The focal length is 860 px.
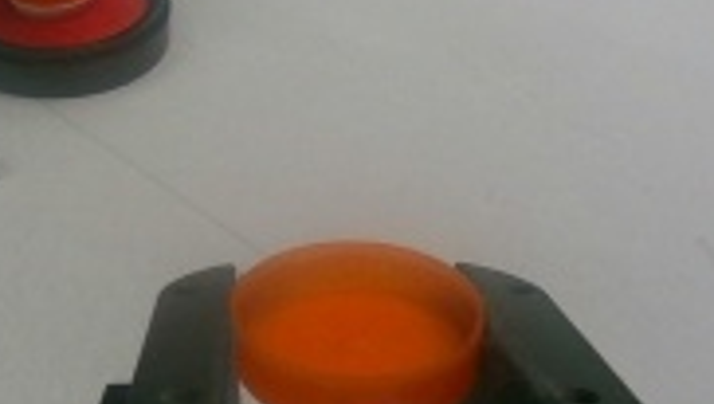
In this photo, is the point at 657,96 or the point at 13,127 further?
the point at 657,96

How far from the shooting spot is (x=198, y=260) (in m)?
0.202

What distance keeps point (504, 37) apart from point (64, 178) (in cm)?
15.6

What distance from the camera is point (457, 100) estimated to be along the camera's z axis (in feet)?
0.875

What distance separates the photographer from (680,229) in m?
0.236

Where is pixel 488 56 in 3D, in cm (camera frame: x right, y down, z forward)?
(4.1, -4.6, 28.7)

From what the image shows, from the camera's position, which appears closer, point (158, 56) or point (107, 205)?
point (107, 205)

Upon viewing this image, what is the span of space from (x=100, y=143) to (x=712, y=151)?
17.7cm

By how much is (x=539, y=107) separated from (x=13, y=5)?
15.9 centimetres

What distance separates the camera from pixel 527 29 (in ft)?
0.999

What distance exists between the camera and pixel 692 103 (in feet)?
0.929

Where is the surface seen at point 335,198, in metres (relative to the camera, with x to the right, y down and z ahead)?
(-0.006, -0.001, 0.225)

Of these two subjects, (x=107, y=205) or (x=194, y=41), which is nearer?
(x=107, y=205)

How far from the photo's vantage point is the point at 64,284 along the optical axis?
189 millimetres

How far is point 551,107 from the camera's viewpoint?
270 mm

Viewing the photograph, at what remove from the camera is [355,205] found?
0.224m

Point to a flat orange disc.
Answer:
(355, 339)

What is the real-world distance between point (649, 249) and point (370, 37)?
0.113 m
